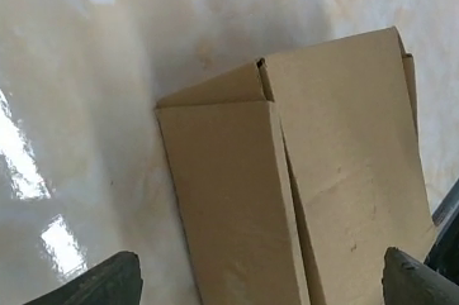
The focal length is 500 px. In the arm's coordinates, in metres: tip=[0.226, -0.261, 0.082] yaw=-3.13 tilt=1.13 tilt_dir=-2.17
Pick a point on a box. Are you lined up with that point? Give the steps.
Box: pixel (293, 147)
Going straight down, the gripper lands at: (124, 244)
Gap right in the picture ≈ 0.026 m
Gap up in the picture ≈ 0.036 m
Picture right, in the arm's axes = (cos(yaw), sin(yaw)) = (cos(-3.13), sin(-3.13)) = (-1.000, -0.012)
Picture up, in the arm's axes = (-sin(yaw), cos(yaw)) = (0.012, -1.000)
Move = gap right · picture right + gap up · picture up = 0.026 · (-1.000, -0.012) + 0.036 · (0.012, -1.000) = (-0.026, -0.036) m
New position = tip + move = (0.226, -0.261) + (-0.026, -0.036) = (0.200, -0.297) m
Length of the move = √((-0.026)² + (-0.036)²) = 0.044 m
Lined up (within 0.02 m)? 0.044 ≥ 0.02, so no
